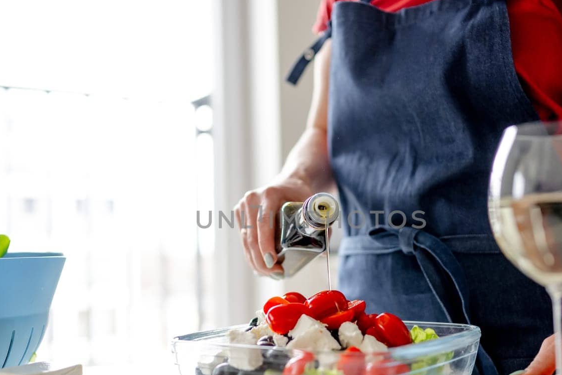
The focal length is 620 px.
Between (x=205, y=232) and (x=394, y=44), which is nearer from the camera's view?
(x=394, y=44)

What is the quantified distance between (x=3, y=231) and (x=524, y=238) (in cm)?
213

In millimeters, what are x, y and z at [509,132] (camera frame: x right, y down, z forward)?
(159, -38, 424)

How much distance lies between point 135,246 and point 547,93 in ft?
5.84

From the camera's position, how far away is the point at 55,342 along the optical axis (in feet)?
7.41

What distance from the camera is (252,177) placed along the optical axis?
235 cm

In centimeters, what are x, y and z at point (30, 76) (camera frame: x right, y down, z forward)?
(-88, -39, 223)

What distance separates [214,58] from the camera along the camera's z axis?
2.36m

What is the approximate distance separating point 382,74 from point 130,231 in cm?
151

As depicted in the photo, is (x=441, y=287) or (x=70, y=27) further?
(x=70, y=27)

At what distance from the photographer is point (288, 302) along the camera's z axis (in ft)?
2.20

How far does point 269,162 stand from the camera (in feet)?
7.29

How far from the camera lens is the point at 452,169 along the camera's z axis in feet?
3.27

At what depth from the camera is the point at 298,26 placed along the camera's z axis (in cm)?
224

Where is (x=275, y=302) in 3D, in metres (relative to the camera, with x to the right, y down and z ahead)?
(-0.01, 0.13, 0.67)

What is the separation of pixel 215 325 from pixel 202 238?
423 millimetres

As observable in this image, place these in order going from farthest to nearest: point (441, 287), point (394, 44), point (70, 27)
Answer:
1. point (70, 27)
2. point (394, 44)
3. point (441, 287)

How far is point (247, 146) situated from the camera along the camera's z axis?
2.37 meters

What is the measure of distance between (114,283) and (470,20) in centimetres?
178

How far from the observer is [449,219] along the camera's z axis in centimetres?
99

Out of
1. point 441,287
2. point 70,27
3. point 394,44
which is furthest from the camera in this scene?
point 70,27

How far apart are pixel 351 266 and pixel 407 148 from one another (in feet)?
0.78

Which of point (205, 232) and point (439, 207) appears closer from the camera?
point (439, 207)
